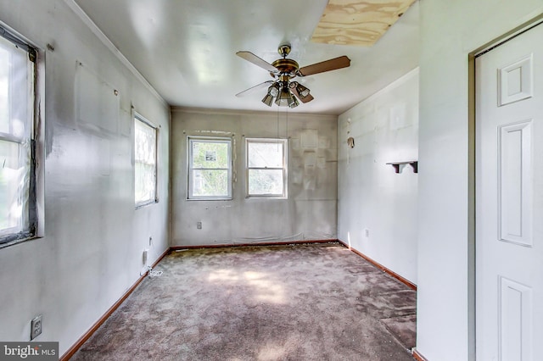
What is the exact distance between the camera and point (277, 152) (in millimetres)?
4621

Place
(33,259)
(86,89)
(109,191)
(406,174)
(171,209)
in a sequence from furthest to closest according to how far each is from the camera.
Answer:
1. (171,209)
2. (406,174)
3. (109,191)
4. (86,89)
5. (33,259)

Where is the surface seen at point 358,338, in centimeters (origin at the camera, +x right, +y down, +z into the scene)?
(69, 126, 190)

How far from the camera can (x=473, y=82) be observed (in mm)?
1302

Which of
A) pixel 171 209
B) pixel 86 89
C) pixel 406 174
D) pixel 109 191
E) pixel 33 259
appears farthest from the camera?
pixel 171 209

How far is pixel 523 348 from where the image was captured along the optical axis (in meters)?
1.10

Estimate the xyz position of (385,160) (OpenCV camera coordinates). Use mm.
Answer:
(1562, -273, 3270)

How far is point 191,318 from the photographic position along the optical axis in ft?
7.12

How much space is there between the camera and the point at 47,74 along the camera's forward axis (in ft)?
4.83

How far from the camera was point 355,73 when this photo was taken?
9.04 ft

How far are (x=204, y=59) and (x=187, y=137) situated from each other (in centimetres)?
203

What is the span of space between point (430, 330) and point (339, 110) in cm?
361

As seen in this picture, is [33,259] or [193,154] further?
[193,154]

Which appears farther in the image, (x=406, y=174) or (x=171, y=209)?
(x=171, y=209)

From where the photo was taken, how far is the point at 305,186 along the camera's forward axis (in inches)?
183

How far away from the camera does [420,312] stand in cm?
165

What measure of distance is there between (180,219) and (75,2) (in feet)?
10.7

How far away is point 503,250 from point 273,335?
5.35ft

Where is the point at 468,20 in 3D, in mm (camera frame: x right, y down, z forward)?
(1065, -863, 1289)

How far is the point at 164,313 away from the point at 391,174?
10.0 ft

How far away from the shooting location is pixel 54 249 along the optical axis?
1536mm

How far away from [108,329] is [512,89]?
10.3 ft

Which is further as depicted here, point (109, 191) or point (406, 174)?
point (406, 174)
